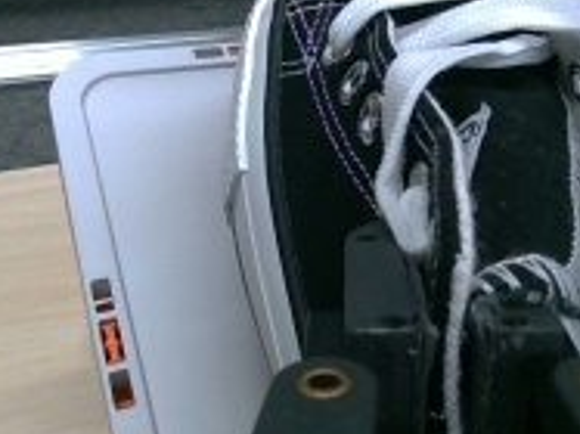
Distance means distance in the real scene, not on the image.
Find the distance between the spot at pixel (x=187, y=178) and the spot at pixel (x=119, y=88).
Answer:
Approximately 40 mm.
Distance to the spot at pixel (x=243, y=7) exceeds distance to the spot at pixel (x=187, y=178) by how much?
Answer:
1185 mm.
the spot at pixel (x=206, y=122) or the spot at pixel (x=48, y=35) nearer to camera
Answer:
The spot at pixel (x=206, y=122) is nearer the lens.
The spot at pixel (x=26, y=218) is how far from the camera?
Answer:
Estimated at 386 mm.
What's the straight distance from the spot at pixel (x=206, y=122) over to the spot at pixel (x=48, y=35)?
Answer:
My estimate is 1150 mm.
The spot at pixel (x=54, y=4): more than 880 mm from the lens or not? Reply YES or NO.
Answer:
YES
